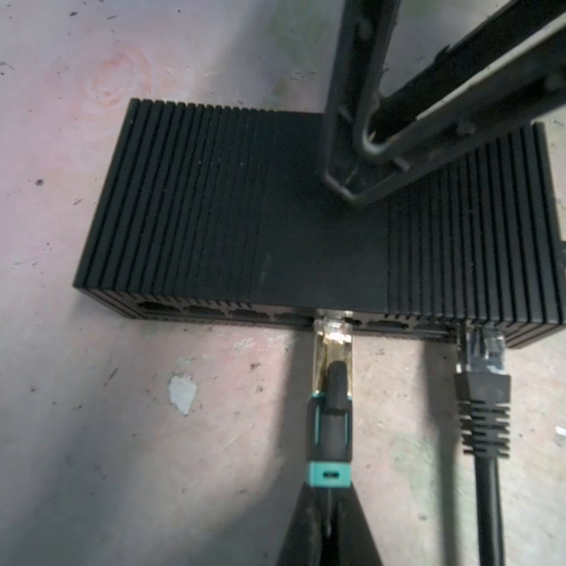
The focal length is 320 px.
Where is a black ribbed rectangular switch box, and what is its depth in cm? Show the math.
Pixel: (222, 237)
Opposite edges: (96, 209), (559, 237)
Size in the image = √((559 - 96)² + (237 - 209)²) = 464 px
Physical size ≈ 14.3 cm
Distance = focal length × physical size / size in the image = 320 × 14.3 / 464 = 9.9 cm
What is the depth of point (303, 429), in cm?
10.5
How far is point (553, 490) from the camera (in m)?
0.10
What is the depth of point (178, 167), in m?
0.11
